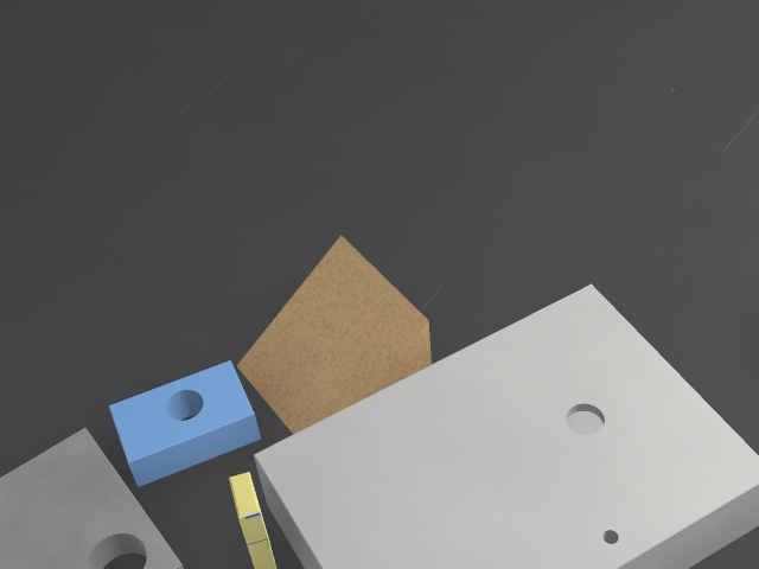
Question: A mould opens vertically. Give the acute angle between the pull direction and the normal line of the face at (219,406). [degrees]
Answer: 0 degrees

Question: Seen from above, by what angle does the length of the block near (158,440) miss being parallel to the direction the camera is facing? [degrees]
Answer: 71 degrees

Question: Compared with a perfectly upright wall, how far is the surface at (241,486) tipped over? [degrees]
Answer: 90 degrees

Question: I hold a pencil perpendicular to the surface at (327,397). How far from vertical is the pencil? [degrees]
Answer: 35 degrees

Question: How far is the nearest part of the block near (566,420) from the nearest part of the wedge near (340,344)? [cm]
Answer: 1 cm

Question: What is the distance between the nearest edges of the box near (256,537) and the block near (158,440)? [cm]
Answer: 6 cm

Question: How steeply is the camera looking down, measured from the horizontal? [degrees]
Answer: 48 degrees

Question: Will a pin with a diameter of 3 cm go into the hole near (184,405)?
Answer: no

